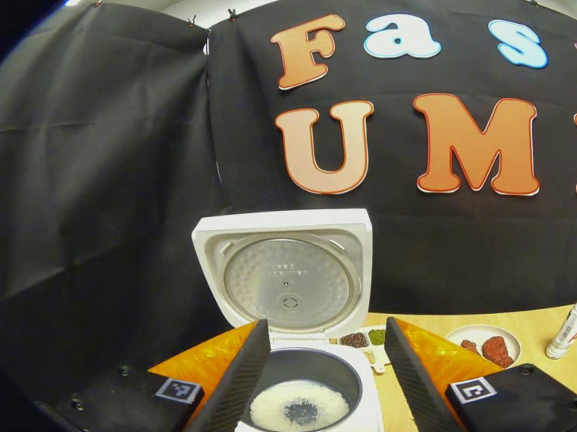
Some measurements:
So how far away from us is the point at (280, 97) in this picture? No need to be exact. Say it as you would aloud. Seventy-five centimetres.
Find the distance between the point at (259, 342) and the camera. No need to be exact. Say it as you would aloud. Twelve centimetres.
How far off is the point at (455, 151) from whoever took this picture? No need to be exact. Say it as you would aloud. Fifty-three centimetres.
Estimate the depth separation of the point at (218, 67) relative to the point at (332, 215). No need to be exact. Say it as you would aloud. Fifty-five centimetres.
Is the camera more than 40 centimetres away from the point at (141, 296)? (Y/N) Y.
Tell me the distance from the viewpoint to the point at (255, 201). No need to be exact. Say it as you would aloud. Ninety centimetres.
